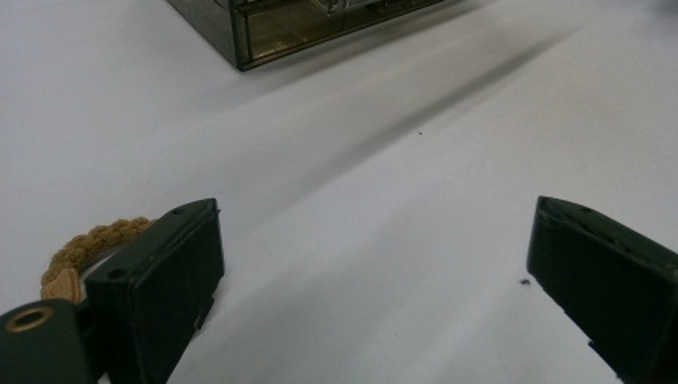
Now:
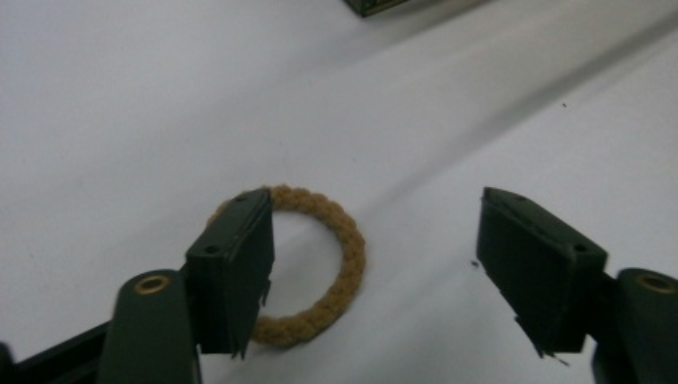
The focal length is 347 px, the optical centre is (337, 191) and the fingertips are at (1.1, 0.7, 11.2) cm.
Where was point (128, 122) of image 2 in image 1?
out of view
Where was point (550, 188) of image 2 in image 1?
[407, 202]
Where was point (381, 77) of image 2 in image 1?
[254, 120]
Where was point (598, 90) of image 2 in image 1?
[450, 120]
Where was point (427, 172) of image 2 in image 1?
[292, 197]
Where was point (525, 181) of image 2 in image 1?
[384, 197]
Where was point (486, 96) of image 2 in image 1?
[351, 130]
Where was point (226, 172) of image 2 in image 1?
[85, 210]
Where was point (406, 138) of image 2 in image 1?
[274, 169]
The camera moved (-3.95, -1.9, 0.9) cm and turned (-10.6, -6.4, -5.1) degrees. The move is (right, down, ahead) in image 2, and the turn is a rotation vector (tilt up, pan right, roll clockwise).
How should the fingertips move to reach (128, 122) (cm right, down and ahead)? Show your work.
Same point in image 1: out of view, so can't triangulate
Depth by eye ≈ 14.4 cm
Right of the camera = (x - centre x) · depth / focal length = (128 - 337) · 14.4 / 347 = -8.7 cm
Down from the camera = (y - centre y) · depth / focal length = (122 - 191) · 14.4 / 347 = -2.9 cm
Offset = (right, down, depth) - fingertips = (-8.7, -2.9, 14.4) - (1.1, 0.7, 11.2) = (-9.8, -3.6, 3.2) cm
Would closing now pinch that exact spot? no
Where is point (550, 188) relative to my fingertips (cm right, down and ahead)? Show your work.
Same point in image 1: (407, 202)
Lens distortion: small
Without the rotation = (407, 202) rotated by (10.6, 6.4, 5.1) degrees = (451, 145)
Disparity in x = 451 - 550 = -99 px
Pixels from centre = 451 - 337 = 114 px
Depth = (focal length · move right - pixels from centre · move ahead) / disparity = (347 · (-3.95) - 114 · 0.9) / (-99) = (-1370.65 - 102.6) / (-99) = -1473.25 / (-99) = 14.9 cm
Right of the camera = (x - centre x) · depth / focal length = (550 - 337) · 14.9 / 347 = 9.1 cm
Down from the camera = (y - centre y) · depth / focal length = (188 - 191) · 14.9 / 347 = -0.1 cm
Offset = (right, down, depth) - fingertips = (9.1, -0.1, 14.9) - (1.1, 0.7, 11.2) = (8.0, -0.8, 3.7) cm
Would closing now pinch that exact spot? no
